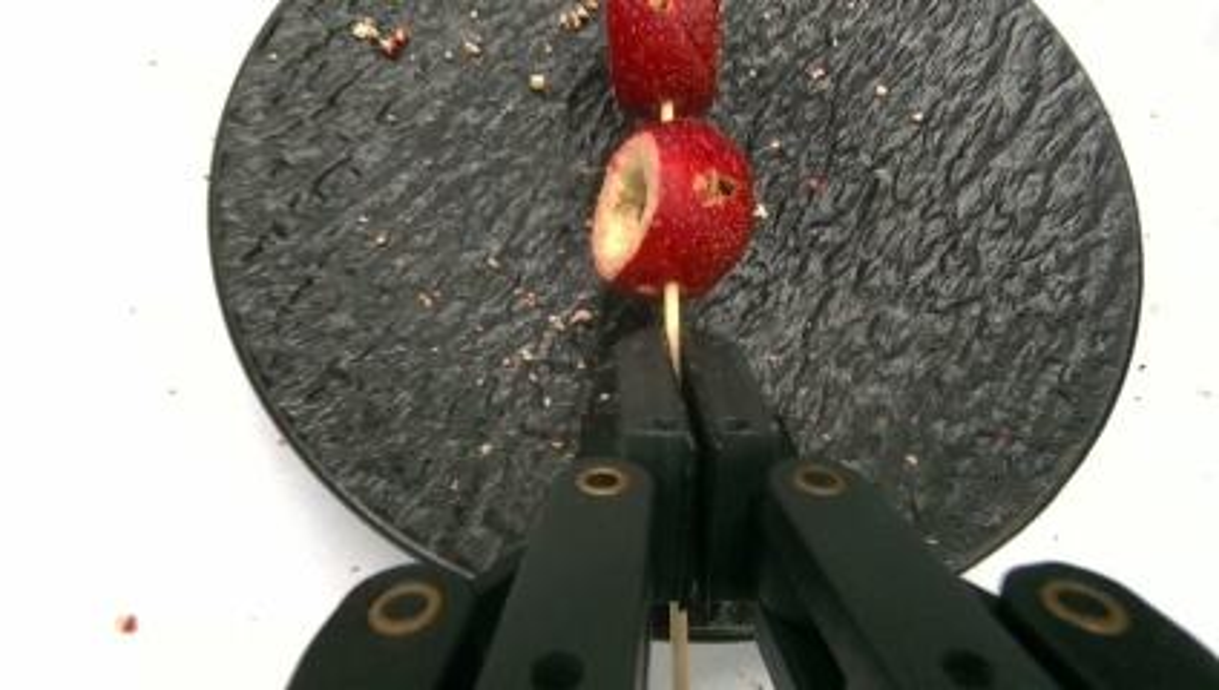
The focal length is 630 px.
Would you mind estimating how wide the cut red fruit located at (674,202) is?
1.0 in.
